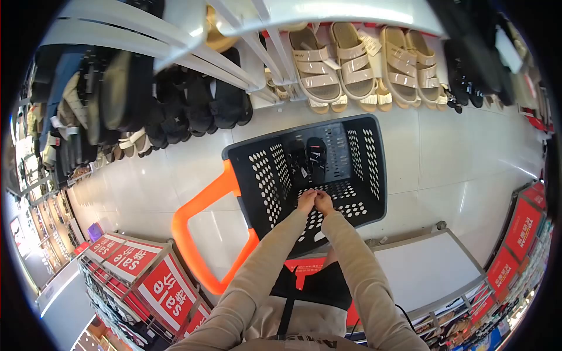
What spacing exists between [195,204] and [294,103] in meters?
0.83

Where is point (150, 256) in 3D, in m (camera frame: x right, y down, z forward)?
(-1.144, 0.658, 1.114)

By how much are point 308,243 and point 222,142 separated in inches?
33.63

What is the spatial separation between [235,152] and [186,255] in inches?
12.18

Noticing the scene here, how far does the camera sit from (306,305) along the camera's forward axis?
436 millimetres

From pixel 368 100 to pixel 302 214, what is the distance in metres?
0.62

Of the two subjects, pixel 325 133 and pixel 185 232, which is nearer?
pixel 185 232

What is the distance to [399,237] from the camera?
3.590ft

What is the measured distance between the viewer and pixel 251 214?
20.02 inches

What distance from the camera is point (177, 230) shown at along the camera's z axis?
27.8 centimetres

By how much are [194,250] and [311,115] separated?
3.050ft

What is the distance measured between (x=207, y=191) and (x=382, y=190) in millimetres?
548

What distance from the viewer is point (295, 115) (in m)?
1.01

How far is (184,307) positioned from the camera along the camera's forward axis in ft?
3.90

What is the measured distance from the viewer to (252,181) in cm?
54.6

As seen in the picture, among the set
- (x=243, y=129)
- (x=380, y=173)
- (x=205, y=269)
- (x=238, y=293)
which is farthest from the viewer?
(x=243, y=129)

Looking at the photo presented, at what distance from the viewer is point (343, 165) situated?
3.142 feet

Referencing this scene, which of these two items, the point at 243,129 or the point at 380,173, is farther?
the point at 243,129

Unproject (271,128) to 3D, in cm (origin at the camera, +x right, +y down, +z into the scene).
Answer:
(-7.6, -29.7, 104.3)

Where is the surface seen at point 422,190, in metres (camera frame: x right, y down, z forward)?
(0.956, 0.080, 0.992)

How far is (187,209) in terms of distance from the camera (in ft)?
1.01

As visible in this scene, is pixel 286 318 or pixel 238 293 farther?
pixel 286 318

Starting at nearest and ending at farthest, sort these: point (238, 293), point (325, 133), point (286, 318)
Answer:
point (238, 293) → point (286, 318) → point (325, 133)
